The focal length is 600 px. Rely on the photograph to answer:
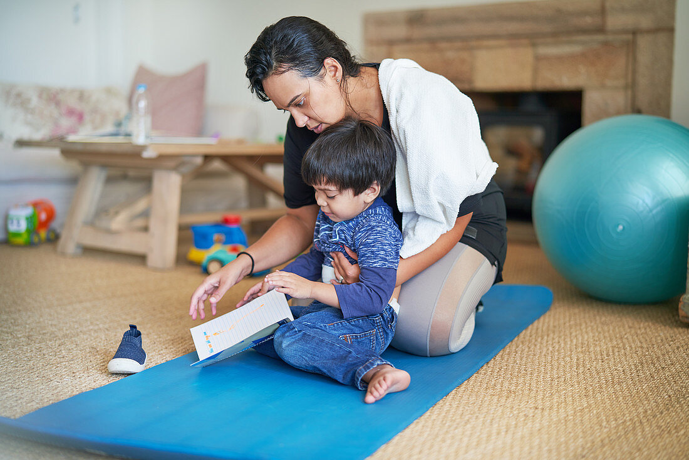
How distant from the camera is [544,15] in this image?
8.88 feet

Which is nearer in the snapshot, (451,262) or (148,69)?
(451,262)

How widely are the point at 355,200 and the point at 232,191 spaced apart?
218cm

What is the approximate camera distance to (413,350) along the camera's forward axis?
126 centimetres

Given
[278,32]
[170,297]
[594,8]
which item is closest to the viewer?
[278,32]

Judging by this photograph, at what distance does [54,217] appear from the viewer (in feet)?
9.13

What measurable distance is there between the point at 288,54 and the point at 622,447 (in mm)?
847

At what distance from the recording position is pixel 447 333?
1220mm

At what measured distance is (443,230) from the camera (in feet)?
3.96

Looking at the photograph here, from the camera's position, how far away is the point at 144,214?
2.98 metres

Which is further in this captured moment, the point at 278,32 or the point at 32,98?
the point at 32,98

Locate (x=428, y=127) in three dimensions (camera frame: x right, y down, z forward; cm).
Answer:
(16, -19, 114)

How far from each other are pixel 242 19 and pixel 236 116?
737 mm

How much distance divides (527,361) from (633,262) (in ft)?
1.71

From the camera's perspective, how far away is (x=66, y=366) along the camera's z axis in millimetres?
1210

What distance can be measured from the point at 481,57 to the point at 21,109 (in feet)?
7.20

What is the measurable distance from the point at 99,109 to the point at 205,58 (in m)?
0.84

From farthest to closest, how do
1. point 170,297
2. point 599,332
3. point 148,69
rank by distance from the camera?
point 148,69 → point 170,297 → point 599,332

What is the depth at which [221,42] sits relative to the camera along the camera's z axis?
3631 millimetres

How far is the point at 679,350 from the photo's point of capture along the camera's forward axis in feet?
4.33

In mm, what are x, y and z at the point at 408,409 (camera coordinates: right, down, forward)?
(103, 292, 978)

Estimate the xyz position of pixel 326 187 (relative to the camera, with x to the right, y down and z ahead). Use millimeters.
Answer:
(-34, -79, 1123)

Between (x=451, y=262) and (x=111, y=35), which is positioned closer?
(x=451, y=262)
